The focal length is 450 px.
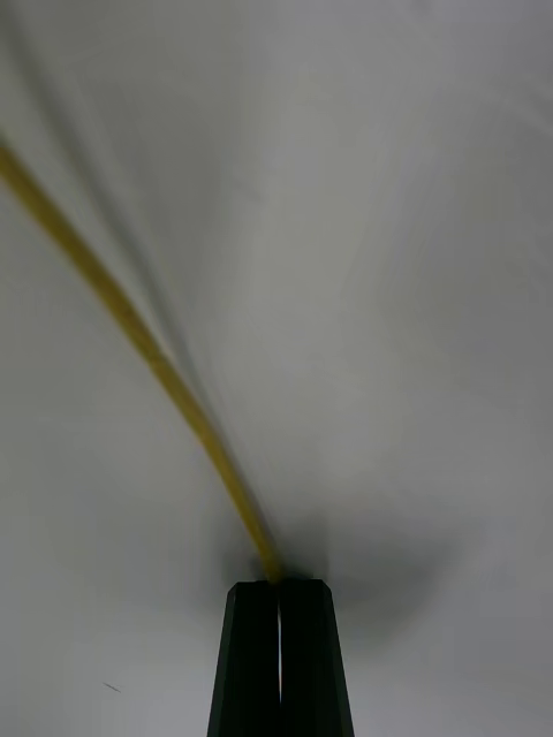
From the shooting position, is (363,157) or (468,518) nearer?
(363,157)

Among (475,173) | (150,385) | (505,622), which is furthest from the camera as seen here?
(505,622)

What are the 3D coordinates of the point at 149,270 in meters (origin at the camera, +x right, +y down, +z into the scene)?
(-0.018, -0.015, 0.067)

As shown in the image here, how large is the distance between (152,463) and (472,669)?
9.5cm

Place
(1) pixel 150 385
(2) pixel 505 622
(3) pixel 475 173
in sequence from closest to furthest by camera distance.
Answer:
(3) pixel 475 173, (1) pixel 150 385, (2) pixel 505 622

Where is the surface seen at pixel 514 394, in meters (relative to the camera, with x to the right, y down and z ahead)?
(0.039, 0.004, 0.071)

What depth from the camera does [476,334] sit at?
0.066 m

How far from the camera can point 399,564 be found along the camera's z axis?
96 mm

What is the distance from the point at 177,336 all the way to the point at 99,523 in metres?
0.053

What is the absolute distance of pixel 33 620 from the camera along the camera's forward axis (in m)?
0.124

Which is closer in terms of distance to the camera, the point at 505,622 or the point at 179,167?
the point at 179,167

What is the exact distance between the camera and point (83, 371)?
79 millimetres

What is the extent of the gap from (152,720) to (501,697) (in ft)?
0.357

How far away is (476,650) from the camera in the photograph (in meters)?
0.107

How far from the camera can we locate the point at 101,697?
144 millimetres

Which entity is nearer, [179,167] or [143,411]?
[179,167]

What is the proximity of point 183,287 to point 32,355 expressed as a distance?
0.105 feet

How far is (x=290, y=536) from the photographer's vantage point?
9.5cm

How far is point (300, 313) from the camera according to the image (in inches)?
2.67

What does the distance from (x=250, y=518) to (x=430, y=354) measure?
0.050m

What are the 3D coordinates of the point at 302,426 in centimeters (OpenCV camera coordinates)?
(0.6, 1.0, 7.9)

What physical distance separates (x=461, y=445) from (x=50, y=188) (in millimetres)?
75

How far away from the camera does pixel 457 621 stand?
0.341ft
